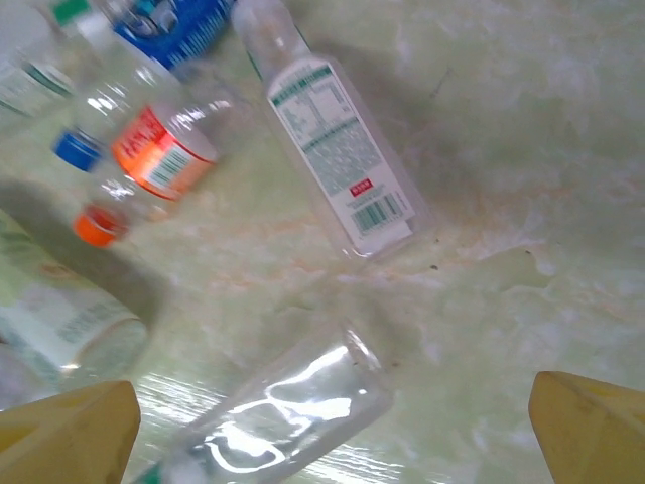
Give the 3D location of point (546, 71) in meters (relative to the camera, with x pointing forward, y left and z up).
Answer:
(0.274, -0.156, 0.121)

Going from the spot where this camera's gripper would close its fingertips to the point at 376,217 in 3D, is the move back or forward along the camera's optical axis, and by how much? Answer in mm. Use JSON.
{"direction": "forward", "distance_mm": 123}

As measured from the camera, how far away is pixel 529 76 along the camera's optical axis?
275 mm

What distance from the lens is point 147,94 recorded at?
0.301m

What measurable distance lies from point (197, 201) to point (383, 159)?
0.158 m

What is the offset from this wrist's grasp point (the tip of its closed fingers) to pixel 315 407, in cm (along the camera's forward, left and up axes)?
(17.7, 0.8, -7.7)

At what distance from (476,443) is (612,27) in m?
0.298

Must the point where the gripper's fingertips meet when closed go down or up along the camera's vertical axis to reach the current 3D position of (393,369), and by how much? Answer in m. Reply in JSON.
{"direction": "down", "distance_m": 0.050}

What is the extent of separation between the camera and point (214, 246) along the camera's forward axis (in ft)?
0.977

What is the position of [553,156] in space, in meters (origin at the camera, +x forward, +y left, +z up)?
(0.266, -0.156, 0.059)

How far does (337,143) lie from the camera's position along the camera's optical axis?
22.5 centimetres

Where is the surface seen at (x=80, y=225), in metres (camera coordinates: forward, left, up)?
(0.287, 0.181, 0.013)

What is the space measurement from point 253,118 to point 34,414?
0.872 ft

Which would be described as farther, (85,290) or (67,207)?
(67,207)

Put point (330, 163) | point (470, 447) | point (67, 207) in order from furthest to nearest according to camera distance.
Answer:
point (67, 207) → point (470, 447) → point (330, 163)

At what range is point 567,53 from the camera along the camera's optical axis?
0.273m

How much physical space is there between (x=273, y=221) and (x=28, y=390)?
9.37 inches

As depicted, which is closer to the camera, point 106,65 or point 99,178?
point 99,178

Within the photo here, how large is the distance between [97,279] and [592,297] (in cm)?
36.0

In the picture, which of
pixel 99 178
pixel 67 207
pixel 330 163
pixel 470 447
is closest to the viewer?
pixel 330 163

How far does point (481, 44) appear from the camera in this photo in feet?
0.931

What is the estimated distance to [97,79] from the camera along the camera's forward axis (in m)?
0.322

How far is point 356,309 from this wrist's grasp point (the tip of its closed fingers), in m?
0.184

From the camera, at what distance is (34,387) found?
307 mm

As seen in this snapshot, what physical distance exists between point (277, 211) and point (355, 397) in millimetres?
143

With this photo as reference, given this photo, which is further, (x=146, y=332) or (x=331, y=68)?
(x=146, y=332)

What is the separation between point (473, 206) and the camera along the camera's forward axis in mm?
271
